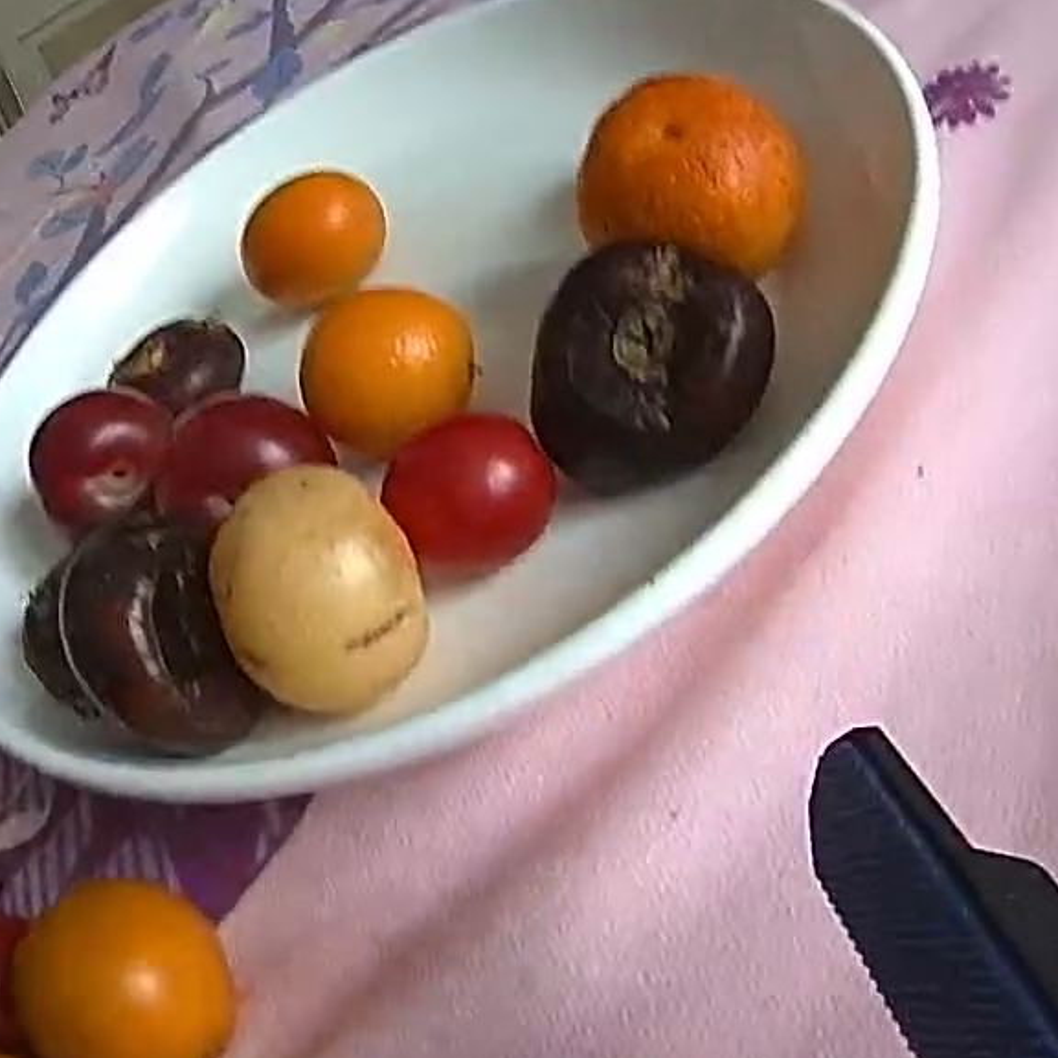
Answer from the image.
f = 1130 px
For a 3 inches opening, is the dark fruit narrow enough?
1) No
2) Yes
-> 2)
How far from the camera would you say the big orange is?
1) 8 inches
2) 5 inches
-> 1)
